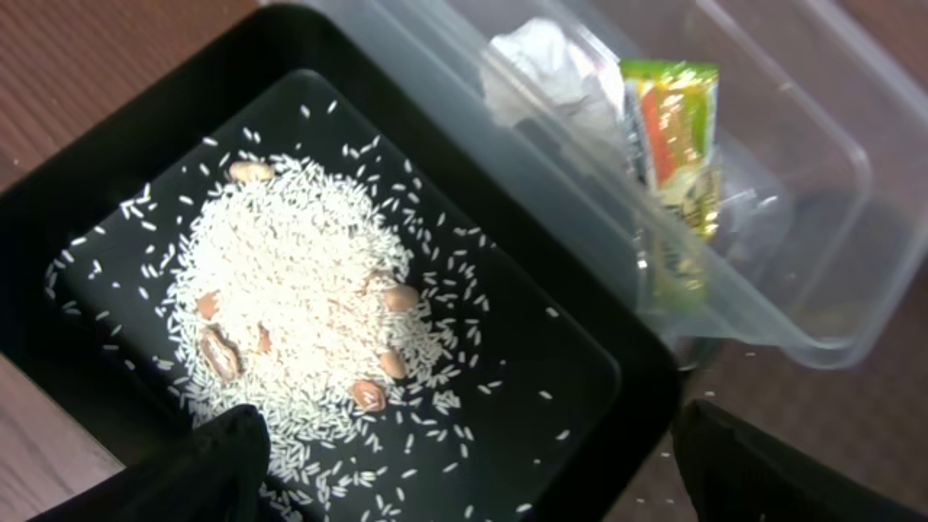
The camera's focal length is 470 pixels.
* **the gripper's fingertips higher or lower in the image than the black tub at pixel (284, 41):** lower
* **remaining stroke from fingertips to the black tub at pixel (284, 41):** 19 cm
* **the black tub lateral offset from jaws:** 9 cm left
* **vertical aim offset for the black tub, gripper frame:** 7 cm up
